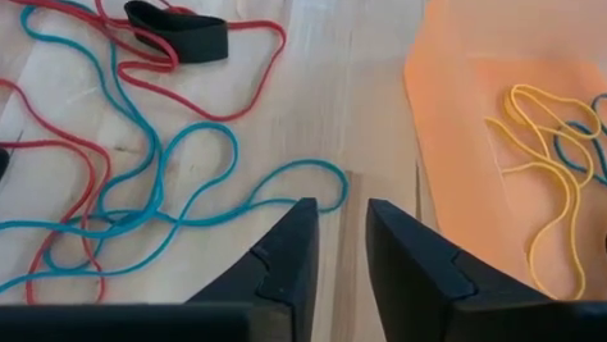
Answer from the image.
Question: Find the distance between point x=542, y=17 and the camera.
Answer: 0.257 meters

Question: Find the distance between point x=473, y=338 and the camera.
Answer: 0.057 meters

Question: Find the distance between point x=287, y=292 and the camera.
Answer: 0.061 meters

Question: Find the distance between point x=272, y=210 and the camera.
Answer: 0.220 meters

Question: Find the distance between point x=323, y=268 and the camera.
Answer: 0.215 meters

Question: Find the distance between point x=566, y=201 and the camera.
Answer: 0.256 meters

